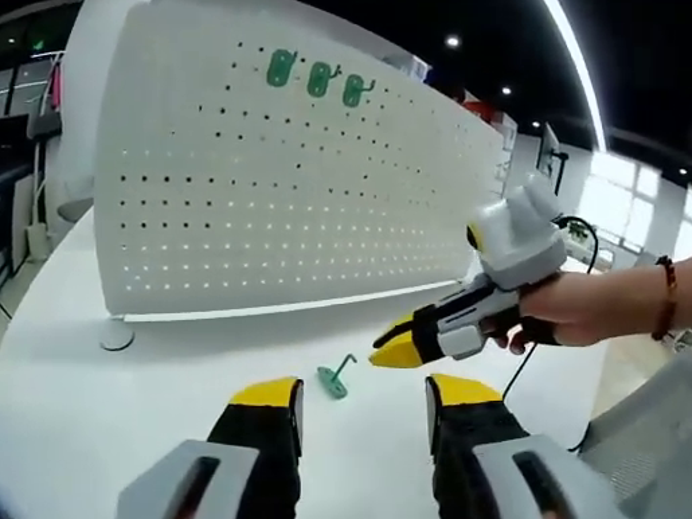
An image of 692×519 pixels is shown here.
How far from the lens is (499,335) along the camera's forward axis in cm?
19.4

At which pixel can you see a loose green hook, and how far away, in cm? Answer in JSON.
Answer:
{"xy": [332, 379], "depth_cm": 28.6}

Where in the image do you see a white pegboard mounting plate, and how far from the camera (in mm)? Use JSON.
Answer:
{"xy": [272, 187], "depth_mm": 322}

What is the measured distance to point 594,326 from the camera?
0.506ft

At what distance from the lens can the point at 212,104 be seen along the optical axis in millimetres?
242

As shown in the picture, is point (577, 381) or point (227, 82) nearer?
point (227, 82)

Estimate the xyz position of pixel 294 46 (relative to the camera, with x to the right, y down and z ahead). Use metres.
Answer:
(-0.062, -0.241, 0.254)

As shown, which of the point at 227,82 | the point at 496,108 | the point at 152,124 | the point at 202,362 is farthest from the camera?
the point at 496,108

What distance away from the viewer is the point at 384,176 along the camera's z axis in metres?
0.405

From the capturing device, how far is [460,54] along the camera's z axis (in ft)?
9.432

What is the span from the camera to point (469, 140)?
1.563 ft

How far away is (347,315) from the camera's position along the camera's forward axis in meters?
0.433

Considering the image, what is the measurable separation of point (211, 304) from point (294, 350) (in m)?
0.124

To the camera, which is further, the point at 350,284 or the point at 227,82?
the point at 350,284

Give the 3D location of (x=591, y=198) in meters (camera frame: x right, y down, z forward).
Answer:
(4.648, -1.099, 3.785)

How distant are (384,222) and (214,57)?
33.9cm

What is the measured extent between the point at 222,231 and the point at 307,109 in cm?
17.5

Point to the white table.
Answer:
(83, 387)

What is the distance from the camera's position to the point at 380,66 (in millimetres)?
320

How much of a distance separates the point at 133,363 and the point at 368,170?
38.7cm
